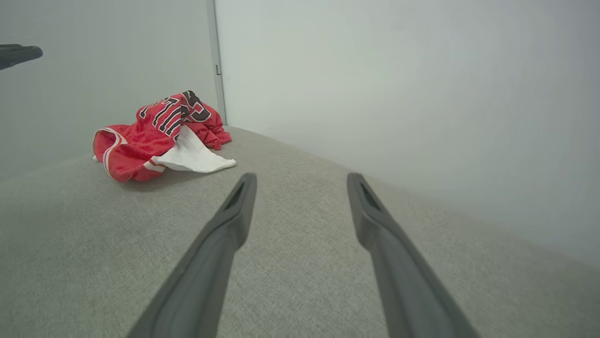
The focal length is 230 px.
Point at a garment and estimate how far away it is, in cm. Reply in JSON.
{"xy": [130, 147], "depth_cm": 33.1}
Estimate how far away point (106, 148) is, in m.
0.353
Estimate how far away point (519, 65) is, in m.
0.366
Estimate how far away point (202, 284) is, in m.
0.062
